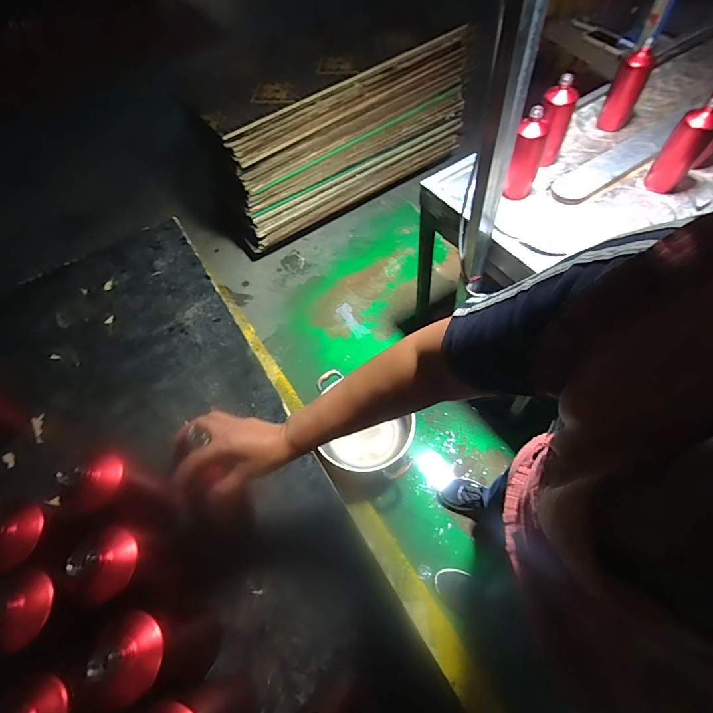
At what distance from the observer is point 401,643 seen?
21.70 inches

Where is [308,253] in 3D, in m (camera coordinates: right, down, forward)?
(-0.233, -0.503, 1.908)

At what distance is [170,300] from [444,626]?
1.132 metres

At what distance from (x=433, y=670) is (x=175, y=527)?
40.0 cm

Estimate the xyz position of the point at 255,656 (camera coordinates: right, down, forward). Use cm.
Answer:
(-13.6, 40.2, 53.1)

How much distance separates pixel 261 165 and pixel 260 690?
160.9 centimetres

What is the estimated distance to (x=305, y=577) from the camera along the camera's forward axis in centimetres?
58.2

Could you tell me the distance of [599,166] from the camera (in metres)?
1.043

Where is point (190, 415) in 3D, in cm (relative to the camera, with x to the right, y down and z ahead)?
(-29.2, 10.3, 69.2)

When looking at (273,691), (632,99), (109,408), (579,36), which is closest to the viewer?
(273,691)

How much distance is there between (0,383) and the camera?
0.738 metres

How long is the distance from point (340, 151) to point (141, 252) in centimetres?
114.4

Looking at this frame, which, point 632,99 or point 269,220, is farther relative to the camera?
point 269,220

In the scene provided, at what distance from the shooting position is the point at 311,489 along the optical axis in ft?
2.055

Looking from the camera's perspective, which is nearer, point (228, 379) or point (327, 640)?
point (327, 640)

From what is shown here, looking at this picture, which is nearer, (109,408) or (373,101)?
(109,408)

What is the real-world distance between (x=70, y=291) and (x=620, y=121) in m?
1.516

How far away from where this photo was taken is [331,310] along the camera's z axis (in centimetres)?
174.2

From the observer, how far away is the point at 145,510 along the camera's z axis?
21.16 inches

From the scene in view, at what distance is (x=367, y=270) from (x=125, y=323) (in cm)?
118.7

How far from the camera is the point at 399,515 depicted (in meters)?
1.275

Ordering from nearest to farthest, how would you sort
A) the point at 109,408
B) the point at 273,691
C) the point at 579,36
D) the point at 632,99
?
1. the point at 273,691
2. the point at 109,408
3. the point at 632,99
4. the point at 579,36

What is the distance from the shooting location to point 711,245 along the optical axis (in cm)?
17.3
